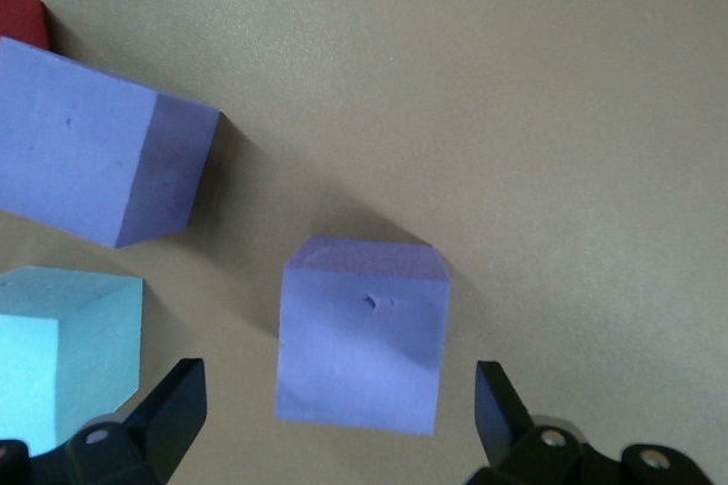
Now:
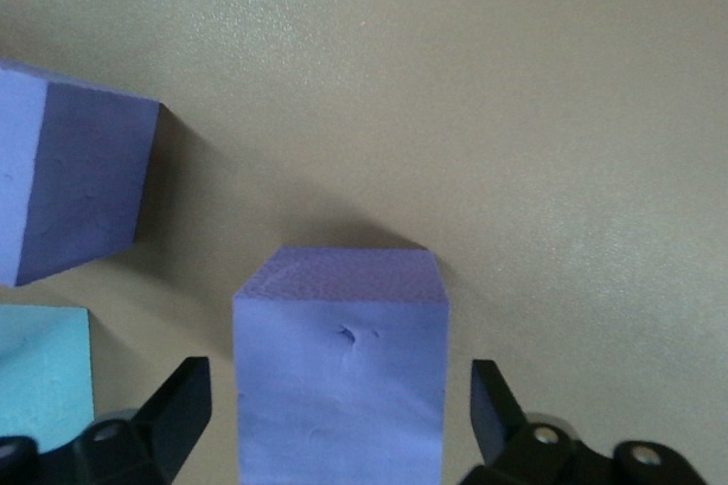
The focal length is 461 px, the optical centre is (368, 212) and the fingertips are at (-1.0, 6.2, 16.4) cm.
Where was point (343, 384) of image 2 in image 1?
[364, 340]
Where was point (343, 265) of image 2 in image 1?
[364, 252]
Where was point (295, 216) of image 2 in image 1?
[324, 211]
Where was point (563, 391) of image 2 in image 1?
[538, 373]
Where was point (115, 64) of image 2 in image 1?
[186, 78]
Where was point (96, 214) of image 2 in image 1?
[168, 198]
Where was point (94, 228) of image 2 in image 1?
[166, 209]
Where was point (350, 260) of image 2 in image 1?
[369, 249]
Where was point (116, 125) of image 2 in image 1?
[191, 127]
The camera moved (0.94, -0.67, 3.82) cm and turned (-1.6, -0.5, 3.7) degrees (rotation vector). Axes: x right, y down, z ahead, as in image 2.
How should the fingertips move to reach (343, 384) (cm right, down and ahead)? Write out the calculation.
In image 1: (364, 340)
Lens distortion: small
Without the rotation = (364, 340) rotated by (1.6, 0.5, -3.7) degrees = (376, 326)
Parallax in y = 326 − 384 = -58 px
Pixels from centre = 326 − 212 = 114 px
Depth = (focal length × move down − pixels from centre × move ahead) / parallax = (461 × (-0.67) − 114 × 3.82) / (-58) = (-308.87 − 435.48) / (-58) = -744.35 / (-58) = 12.8 cm
Right of the camera = (x − centre x) × depth / focal length = (343 − 368) × 12.8 / 461 = -0.7 cm
Down from the camera = (y − centre y) × depth / focal length = (384 − 212) × 12.8 / 461 = 4.8 cm
Offset = (right, down, depth) − fingertips = (-0.7, 4.8, 12.8) − (-1.0, 6.2, 16.4) = (0.3, -1.4, -3.6) cm
Would the fingertips close on that exact spot? maybe
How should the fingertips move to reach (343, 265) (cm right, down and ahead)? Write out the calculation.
In image 1: (364, 252)
Lens distortion: small
Without the rotation = (364, 252) rotated by (1.6, 0.5, -3.7) degrees = (370, 239)
Parallax in x = 370 − 343 = 27 px
Pixels from centre = 370 − 368 = 2 px
Depth = (focal length × move right − pixels from centre × move ahead) / parallax = (461 × 0.94 − 2 × 3.82) / 27 = (433.34 − 7.64) / 27 = 425.7 / 27 = 15.8 cm
Right of the camera = (x − centre x) × depth / focal length = (343 − 368) × 15.8 / 461 = -0.9 cm
Down from the camera = (y − centre y) × depth / focal length = (265 − 212) × 15.8 / 461 = 1.8 cm
Offset = (right, down, depth) − fingertips = (-0.9, 1.8, 15.8) − (-1.0, 6.2, 16.4) = (0.1, -4.4, -0.6) cm
Would the fingertips close on that exact spot? no
